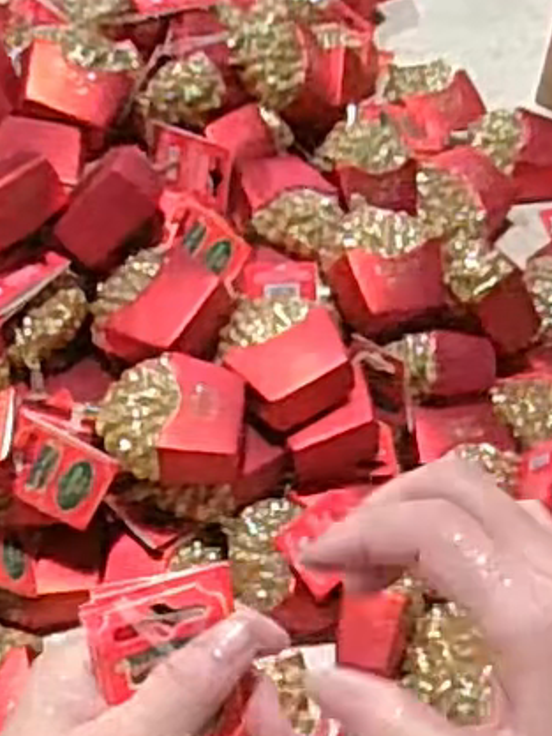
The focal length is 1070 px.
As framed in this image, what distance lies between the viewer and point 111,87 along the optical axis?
0.75 m

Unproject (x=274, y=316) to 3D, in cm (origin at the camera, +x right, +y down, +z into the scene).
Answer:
(-0.1, -2.9, 65.7)

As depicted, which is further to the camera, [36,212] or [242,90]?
[242,90]

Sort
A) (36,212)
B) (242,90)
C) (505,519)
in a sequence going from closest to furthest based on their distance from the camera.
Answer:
1. (505,519)
2. (36,212)
3. (242,90)

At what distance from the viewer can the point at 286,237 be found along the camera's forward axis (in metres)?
0.74

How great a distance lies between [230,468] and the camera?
59.1cm

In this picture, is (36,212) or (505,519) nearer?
(505,519)

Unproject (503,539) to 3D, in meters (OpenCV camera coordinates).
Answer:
(0.062, 0.047, 0.288)

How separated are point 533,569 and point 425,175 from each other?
584mm

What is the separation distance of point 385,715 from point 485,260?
0.47 metres

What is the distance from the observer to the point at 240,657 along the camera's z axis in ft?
1.02

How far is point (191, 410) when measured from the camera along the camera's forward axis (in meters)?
0.59

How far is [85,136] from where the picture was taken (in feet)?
2.45

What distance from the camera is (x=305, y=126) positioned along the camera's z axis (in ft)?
2.69

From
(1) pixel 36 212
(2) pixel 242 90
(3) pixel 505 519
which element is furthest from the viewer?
(2) pixel 242 90

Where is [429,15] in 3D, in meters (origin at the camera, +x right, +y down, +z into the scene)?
(0.140, -0.316, 1.027)

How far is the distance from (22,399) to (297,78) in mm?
319

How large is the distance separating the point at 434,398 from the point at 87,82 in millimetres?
312

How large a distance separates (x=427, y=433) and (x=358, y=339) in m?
0.07

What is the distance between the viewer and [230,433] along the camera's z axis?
59.4cm

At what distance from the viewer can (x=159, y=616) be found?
0.31 metres

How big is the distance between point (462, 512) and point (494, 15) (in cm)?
78.7
